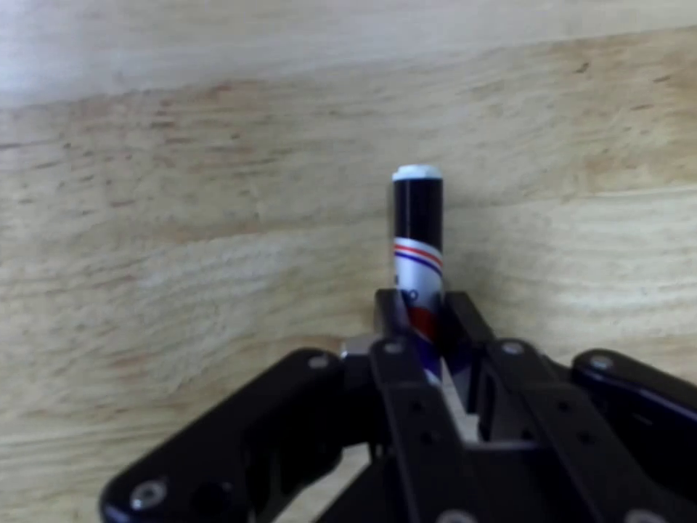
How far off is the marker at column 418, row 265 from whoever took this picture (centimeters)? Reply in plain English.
The estimated depth of the marker at column 418, row 265 from the camera is 16.6 cm.
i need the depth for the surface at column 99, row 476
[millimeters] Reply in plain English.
The z-distance from the camera to the surface at column 99, row 476 is 180 mm.
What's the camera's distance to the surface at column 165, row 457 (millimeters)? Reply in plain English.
In camera coordinates, the surface at column 165, row 457 has a depth of 89 mm.
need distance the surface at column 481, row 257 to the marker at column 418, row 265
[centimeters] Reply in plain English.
The surface at column 481, row 257 and the marker at column 418, row 265 are 2.9 cm apart.
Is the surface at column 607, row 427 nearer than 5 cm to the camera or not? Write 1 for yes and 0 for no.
0
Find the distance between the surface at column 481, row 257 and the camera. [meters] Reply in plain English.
The surface at column 481, row 257 sits 0.183 m from the camera.
